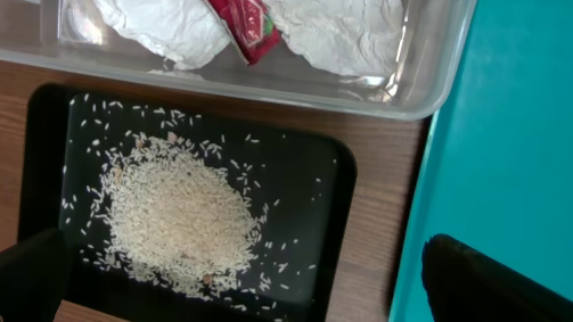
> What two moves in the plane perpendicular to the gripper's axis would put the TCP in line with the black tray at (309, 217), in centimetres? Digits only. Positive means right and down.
[+5.1, +13.7]
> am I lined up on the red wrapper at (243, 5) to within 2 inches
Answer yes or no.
yes
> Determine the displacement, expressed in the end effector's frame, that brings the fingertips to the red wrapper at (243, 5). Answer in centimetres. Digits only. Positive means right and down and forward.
[-0.3, -2.8, +20.4]
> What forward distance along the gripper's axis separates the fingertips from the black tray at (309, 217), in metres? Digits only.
0.168
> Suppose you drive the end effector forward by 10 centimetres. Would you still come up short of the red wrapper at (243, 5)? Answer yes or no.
yes
